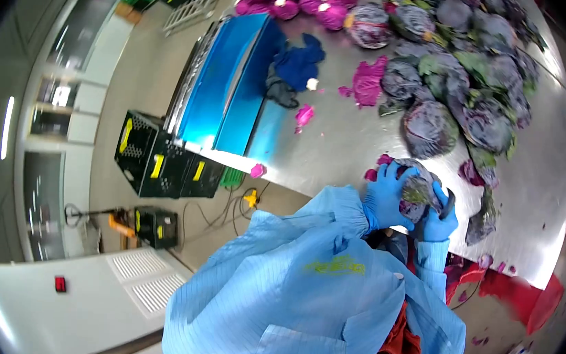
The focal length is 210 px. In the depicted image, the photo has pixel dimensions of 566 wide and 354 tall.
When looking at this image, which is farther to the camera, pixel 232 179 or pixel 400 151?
pixel 232 179

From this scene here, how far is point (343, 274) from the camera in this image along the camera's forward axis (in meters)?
0.22

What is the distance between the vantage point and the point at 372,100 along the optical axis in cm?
54.7

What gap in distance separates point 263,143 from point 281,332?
607 mm

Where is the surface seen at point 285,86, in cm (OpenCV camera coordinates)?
(0.9, -29.5, 64.9)

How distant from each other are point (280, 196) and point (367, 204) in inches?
52.82

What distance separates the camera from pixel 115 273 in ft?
3.99

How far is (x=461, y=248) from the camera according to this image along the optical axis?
1.315ft

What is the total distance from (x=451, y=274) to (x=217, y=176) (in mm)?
1378

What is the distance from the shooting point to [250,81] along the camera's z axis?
650 mm

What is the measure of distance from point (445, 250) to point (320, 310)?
32.4cm

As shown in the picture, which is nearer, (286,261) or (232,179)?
(286,261)

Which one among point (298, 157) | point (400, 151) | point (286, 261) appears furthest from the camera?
point (298, 157)

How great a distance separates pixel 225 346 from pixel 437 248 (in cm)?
40.3

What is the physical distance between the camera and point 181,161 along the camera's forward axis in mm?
1059

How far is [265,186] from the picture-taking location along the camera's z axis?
1520 millimetres

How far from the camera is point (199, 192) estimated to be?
1263 mm

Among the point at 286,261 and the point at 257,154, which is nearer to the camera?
the point at 286,261

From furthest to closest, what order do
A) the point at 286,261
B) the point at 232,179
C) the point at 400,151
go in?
the point at 232,179 > the point at 400,151 > the point at 286,261

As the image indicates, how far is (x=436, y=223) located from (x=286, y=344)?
14.25 inches

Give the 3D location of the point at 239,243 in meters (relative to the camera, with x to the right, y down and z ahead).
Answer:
(-0.059, 0.090, 0.272)

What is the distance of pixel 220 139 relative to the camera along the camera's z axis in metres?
0.67

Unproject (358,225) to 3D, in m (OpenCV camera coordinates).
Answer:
(0.141, 0.088, 0.370)
